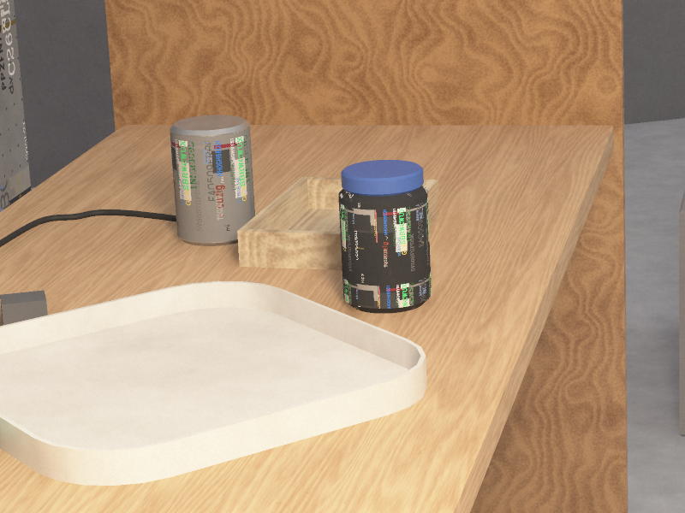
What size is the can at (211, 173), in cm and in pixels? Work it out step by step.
Physical size ≈ 12.3 cm
Endpoints: (208, 116), (217, 245)
Size in pixels = √((217 - 208)² + (245 - 116)²) = 129 px
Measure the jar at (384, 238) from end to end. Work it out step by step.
Physical size ≈ 12.7 cm
Endpoints: (381, 160), (387, 312)
Size in pixels = √((387 - 381)² + (312 - 160)²) = 152 px
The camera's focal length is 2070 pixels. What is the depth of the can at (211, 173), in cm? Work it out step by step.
Distance = focal length × physical size / size in pixels = 2070 × 12.3 / 129 = 197.4 cm
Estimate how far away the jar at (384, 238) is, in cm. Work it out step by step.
Distance = focal length × physical size / size in pixels = 2070 × 12.7 / 152 = 173.0 cm
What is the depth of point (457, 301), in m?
1.720
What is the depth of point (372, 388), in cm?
145.6
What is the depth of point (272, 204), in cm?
192.4
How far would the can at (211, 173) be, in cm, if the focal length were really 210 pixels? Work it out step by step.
Distance = focal length × physical size / size in pixels = 210 × 12.3 / 129 = 20.0 cm
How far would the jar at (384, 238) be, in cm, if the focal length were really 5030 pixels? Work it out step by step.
Distance = focal length × physical size / size in pixels = 5030 × 12.7 / 152 = 420.3 cm
